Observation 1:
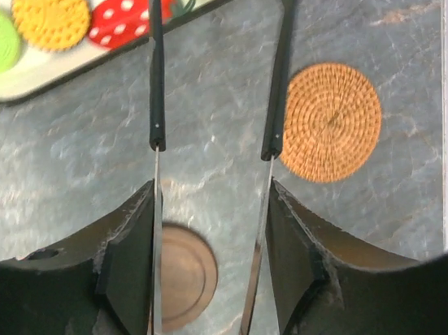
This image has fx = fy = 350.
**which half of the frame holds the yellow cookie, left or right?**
left

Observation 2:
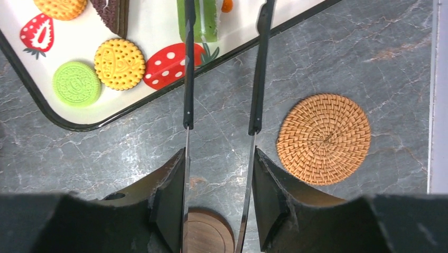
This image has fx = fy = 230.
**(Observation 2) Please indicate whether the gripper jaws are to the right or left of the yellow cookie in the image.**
right

